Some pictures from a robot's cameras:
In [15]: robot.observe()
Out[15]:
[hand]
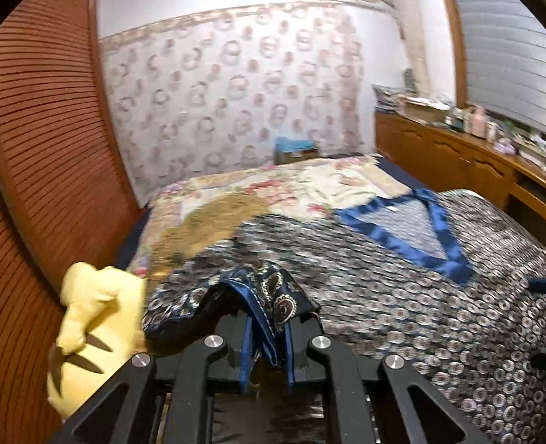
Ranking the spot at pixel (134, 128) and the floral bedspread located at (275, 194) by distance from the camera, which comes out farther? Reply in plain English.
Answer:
The more distant is the spot at pixel (134, 128).
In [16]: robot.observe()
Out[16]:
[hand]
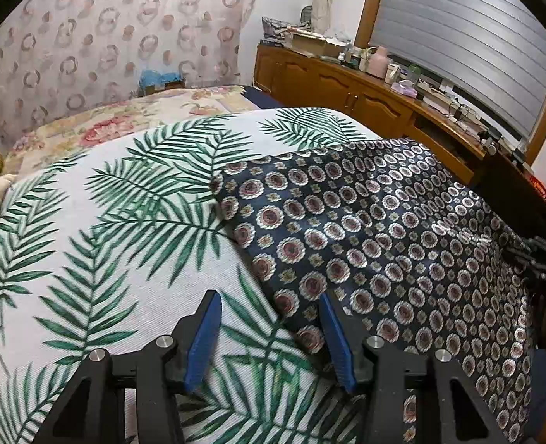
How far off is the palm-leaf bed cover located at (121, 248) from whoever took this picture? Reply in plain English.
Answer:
Looks like 0.132 metres.
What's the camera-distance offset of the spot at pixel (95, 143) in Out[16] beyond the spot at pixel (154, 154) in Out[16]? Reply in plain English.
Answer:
Estimated 0.456 metres.
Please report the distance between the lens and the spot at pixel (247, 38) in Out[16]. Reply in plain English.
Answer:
That's 1.588 metres.
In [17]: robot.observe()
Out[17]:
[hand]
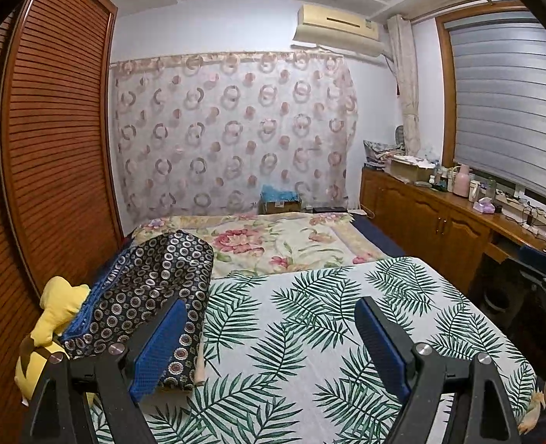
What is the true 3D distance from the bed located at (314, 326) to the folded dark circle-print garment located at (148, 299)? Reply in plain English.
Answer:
Straight line: 0.249 metres.
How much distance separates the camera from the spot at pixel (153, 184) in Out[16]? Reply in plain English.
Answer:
Its depth is about 0.176 metres.
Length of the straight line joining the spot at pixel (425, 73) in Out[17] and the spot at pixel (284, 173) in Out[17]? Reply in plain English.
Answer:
About 1.694 metres.
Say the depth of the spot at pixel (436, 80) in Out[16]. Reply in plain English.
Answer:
Close to 1.089 metres.
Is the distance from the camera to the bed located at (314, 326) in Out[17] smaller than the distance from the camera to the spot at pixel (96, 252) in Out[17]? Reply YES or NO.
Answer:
YES
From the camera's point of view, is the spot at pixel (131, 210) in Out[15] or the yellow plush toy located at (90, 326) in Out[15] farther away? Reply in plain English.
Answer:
The spot at pixel (131, 210) in Out[15] lies farther out.
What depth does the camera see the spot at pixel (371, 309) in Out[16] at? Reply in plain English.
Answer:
The spot at pixel (371, 309) in Out[16] sits about 0.120 metres away.
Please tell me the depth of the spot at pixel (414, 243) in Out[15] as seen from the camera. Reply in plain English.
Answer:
I'd estimate 0.315 metres.
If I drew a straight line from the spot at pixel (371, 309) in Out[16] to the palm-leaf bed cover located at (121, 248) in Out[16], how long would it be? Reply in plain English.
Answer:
Around 0.158 metres.
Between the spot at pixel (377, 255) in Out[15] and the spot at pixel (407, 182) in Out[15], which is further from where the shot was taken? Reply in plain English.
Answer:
The spot at pixel (407, 182) in Out[15] sits farther back.
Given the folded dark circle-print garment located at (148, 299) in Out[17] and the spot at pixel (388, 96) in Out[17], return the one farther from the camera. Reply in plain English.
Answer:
The spot at pixel (388, 96) in Out[17].
